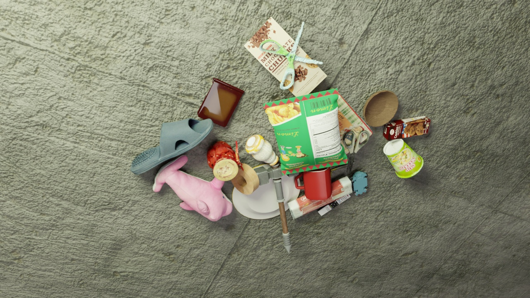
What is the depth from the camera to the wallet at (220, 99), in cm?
102.3
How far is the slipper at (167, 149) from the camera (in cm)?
100.3
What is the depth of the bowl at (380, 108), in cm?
114.1
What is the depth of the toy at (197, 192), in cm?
110.6
